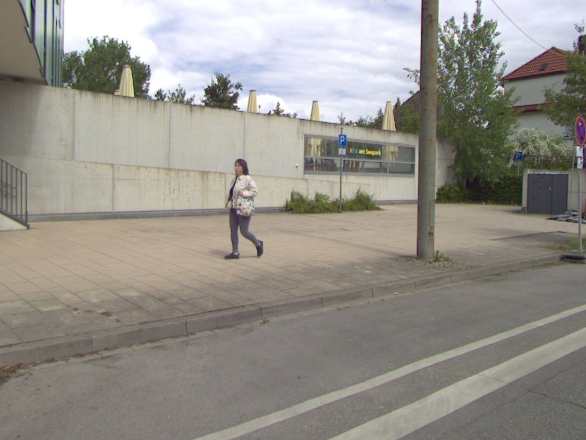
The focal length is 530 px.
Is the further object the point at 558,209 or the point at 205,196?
the point at 558,209

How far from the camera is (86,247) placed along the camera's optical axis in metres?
8.47

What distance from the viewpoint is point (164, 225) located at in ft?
38.3

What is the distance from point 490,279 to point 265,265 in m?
3.67

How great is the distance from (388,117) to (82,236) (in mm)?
23759

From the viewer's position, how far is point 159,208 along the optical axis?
1440 cm

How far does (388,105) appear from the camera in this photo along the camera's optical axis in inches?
1205

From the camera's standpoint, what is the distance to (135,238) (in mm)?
9704

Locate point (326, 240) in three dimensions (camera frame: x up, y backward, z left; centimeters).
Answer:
(-39, -1109, -65)

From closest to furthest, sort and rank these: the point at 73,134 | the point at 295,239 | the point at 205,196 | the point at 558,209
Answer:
the point at 295,239 → the point at 73,134 → the point at 205,196 → the point at 558,209

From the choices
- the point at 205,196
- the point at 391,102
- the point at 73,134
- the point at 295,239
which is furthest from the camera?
the point at 391,102

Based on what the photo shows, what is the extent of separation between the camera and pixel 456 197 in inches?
1141

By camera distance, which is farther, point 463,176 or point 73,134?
point 463,176

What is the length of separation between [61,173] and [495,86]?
2283 cm

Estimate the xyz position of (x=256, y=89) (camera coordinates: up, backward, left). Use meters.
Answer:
(5.57, -23.05, 1.65)

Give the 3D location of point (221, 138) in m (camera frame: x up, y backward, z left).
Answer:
(2.70, -17.77, 2.47)

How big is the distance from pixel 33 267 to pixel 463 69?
25876 mm

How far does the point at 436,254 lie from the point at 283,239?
292 cm

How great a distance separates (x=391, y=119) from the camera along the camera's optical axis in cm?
3057

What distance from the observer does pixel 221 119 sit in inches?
699

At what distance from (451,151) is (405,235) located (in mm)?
17862

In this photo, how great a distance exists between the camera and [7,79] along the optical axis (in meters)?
12.6

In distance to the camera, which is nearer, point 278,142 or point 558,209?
point 278,142
